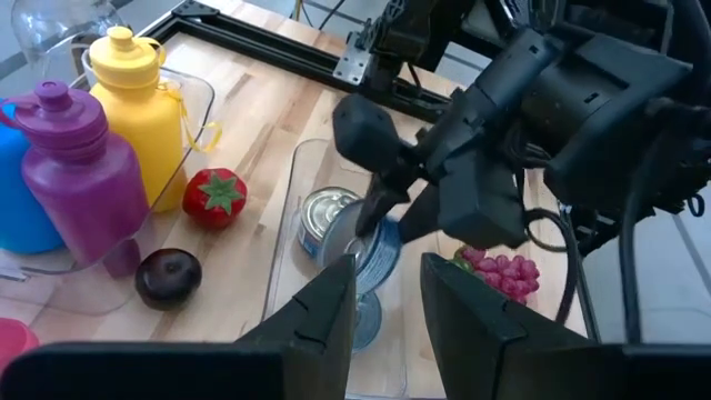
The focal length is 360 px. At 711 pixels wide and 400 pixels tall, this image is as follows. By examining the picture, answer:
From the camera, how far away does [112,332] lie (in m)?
0.324

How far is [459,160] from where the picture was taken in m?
0.247

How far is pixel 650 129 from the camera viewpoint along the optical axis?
0.170m

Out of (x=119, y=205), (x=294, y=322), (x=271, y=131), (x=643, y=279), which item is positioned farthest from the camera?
(x=643, y=279)

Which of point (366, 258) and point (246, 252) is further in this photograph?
point (246, 252)

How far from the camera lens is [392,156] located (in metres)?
0.253

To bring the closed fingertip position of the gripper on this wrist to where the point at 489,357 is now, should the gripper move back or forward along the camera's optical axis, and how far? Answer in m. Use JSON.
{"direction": "back", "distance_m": 0.045}

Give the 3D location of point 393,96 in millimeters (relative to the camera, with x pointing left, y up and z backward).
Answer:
(-65, 196, -657)

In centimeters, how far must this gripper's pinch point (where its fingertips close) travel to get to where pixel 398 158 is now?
16.0

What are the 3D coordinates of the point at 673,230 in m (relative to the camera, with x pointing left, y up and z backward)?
(-1.920, -0.164, -2.165)

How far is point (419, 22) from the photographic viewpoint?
53.9 centimetres

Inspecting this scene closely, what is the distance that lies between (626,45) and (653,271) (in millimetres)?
2266

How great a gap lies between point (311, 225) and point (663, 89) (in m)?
0.314

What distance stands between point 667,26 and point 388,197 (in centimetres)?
19.4

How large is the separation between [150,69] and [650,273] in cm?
236.2

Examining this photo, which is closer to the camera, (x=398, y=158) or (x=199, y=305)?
(x=398, y=158)

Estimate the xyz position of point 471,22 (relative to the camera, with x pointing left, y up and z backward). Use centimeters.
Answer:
(-28.0, 44.7, -88.4)

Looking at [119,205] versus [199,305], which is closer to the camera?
[119,205]

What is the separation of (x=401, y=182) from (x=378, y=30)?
1.243ft

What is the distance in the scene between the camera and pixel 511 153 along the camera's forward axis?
24.7 cm

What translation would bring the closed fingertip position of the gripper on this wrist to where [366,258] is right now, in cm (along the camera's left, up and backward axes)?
(0.4, -2.7, -19.2)

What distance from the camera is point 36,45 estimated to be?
0.302 metres

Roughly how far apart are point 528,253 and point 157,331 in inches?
19.05

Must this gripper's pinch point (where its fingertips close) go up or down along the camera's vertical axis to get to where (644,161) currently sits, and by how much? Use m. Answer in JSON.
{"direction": "up", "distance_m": 0.040}

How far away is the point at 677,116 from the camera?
0.551 ft

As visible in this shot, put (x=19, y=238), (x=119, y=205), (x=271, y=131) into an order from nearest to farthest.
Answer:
(x=119, y=205) < (x=19, y=238) < (x=271, y=131)

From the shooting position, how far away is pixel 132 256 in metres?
0.327
